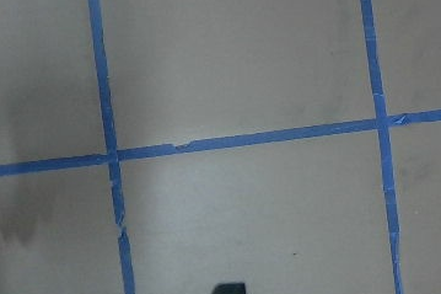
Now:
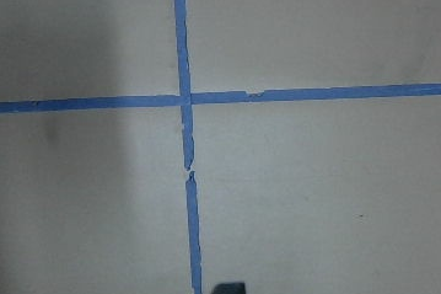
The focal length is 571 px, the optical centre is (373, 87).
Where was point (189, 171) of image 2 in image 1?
[121, 227]
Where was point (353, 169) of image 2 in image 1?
[282, 209]
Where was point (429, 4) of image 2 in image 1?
[342, 48]
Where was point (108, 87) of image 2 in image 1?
[33, 152]
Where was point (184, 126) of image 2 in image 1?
[113, 183]
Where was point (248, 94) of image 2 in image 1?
[175, 146]
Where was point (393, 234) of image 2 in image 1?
[326, 268]
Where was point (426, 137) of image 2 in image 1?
[350, 172]
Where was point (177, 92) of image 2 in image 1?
[104, 151]
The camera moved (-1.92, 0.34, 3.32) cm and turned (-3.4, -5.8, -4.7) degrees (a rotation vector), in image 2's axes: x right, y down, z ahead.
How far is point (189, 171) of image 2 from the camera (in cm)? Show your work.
Same point in image 1: (121, 227)
Lens distortion: small
Corrected for the turn = (121, 227) rotated by (3.4, 5.8, 4.7) degrees = (181, 169)
Shift in x = 181 − 189 = -8 px, too small to triangulate
Depth ≈ 50.4 cm
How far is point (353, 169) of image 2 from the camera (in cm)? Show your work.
Same point in image 1: (282, 209)
Lens distortion: small
Corrected for the turn = (282, 209) rotated by (3.4, 5.8, 4.7) degrees = (333, 167)
Shift in x = 333 − 353 = -20 px
Pixels from centre = 333 − 373 = -40 px
Depth = (focal length × move right − pixels from centre × move ahead) ÷ shift = (571 × (-1.92) − (-40) × 3.32) ÷ (-20) = (-1096.32 − (-132.8)) ÷ (-20) = -963.52 ÷ (-20) = 48.2 cm
